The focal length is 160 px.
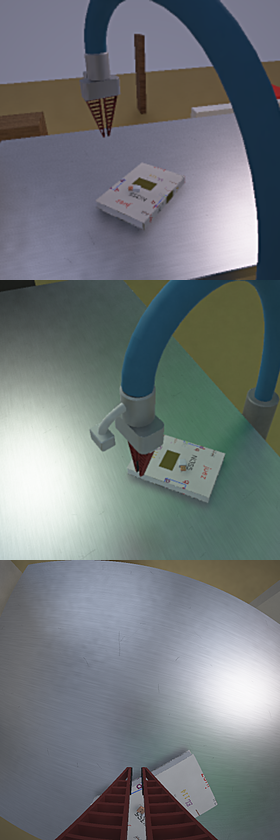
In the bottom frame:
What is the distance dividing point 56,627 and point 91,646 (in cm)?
8.4

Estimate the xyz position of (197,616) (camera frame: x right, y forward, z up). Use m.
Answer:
(0.105, 0.256, 0.152)

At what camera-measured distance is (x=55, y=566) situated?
24.2cm

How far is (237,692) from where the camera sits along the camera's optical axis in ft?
0.86

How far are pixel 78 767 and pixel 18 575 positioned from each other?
54.2 centimetres

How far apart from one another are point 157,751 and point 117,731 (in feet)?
0.25

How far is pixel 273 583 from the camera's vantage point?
3.132 feet

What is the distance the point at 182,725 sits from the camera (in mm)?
260

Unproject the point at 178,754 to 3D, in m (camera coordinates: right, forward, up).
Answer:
(0.067, 0.262, -0.094)

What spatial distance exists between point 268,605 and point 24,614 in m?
1.30

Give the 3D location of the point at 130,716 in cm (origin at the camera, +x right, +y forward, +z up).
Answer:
(-1.5, 25.7, -2.6)

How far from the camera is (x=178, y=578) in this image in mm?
253

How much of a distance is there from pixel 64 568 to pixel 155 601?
0.23 metres

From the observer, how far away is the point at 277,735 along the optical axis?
0.27 metres

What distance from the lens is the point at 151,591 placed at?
0.826 feet

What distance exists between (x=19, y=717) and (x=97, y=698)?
16.7 centimetres

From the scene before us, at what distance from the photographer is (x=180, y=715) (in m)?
0.26

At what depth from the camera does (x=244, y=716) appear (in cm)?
26.4
